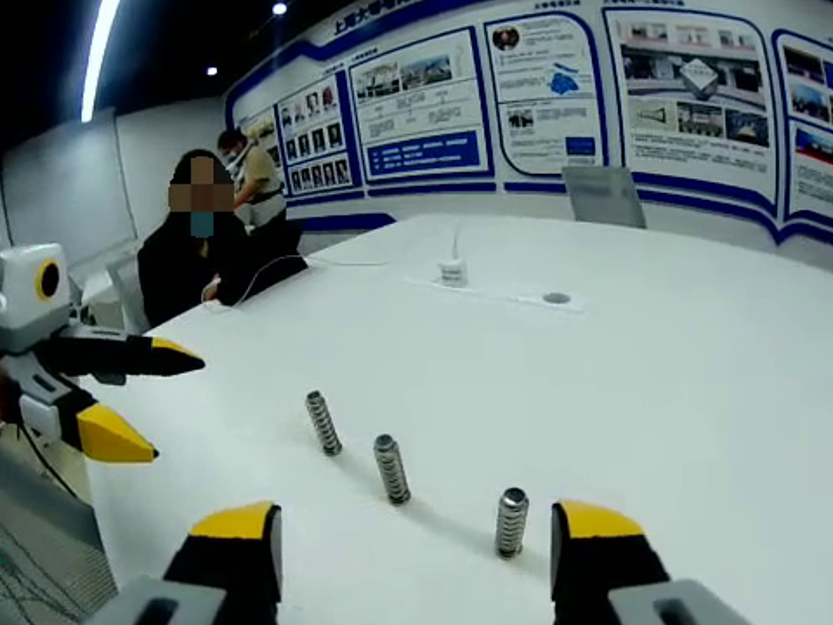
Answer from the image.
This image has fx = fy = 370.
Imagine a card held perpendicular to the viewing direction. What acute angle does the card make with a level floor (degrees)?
66°
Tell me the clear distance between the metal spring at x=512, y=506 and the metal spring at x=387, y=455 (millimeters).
72mm
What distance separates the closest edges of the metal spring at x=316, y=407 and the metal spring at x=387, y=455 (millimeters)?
68mm
